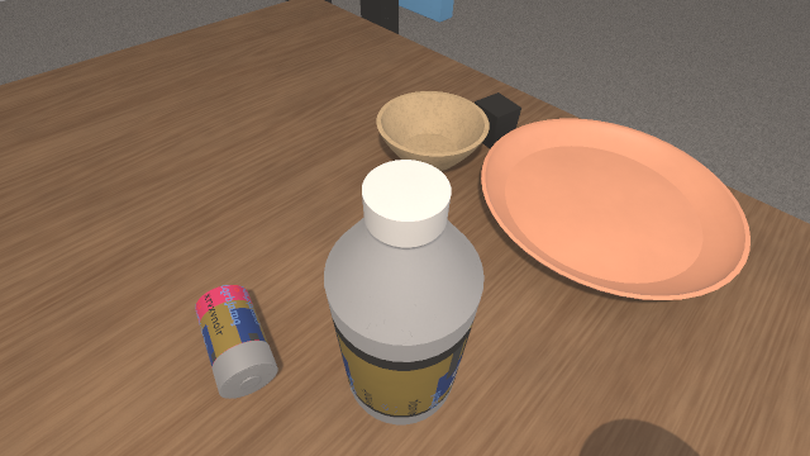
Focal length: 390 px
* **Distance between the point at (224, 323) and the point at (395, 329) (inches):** 5 inches
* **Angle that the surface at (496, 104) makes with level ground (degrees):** 0 degrees
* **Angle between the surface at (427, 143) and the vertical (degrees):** 90 degrees
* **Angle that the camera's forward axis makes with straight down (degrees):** 41 degrees
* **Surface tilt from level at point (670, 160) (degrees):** 39 degrees
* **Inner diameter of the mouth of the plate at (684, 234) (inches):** 8 inches
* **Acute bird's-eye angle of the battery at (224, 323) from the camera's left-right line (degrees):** 59 degrees
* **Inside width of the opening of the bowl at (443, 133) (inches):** 4 inches
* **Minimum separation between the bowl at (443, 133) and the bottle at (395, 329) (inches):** 5 inches
